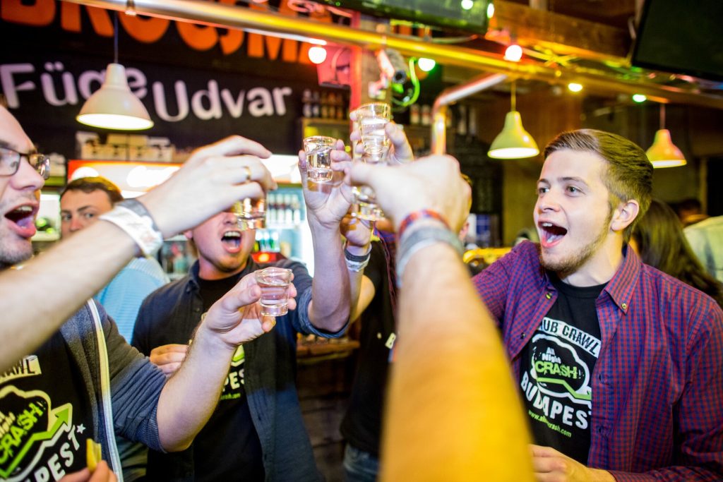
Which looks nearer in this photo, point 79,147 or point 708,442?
point 708,442

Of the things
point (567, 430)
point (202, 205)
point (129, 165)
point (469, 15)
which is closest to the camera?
point (202, 205)

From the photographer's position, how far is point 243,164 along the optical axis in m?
0.89

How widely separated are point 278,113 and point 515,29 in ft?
10.6

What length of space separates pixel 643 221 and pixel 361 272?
86.4 inches

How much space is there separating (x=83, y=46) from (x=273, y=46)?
2.06 metres

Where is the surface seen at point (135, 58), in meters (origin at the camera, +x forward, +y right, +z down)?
(5.04, -2.51, -2.03)

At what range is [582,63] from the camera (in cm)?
548

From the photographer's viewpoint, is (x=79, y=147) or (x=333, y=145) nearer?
(x=333, y=145)

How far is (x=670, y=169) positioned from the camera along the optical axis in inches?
300

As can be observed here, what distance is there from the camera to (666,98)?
4277 millimetres

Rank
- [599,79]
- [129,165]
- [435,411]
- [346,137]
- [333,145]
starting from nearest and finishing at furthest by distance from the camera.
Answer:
[435,411], [333,145], [599,79], [129,165], [346,137]

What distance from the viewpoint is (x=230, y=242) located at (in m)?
2.31

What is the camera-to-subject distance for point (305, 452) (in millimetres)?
1980

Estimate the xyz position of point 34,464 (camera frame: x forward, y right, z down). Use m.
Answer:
(1.16, -0.84, 0.58)

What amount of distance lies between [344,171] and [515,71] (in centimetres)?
283

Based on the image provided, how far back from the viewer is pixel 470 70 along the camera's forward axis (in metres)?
7.14

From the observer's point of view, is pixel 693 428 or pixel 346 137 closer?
pixel 693 428

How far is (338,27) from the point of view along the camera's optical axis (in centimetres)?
290

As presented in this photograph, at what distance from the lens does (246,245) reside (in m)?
2.23

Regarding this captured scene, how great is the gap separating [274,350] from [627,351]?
4.61 feet

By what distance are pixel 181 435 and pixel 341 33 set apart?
2.49 meters

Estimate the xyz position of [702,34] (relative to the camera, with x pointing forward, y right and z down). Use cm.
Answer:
(342, 258, -156)
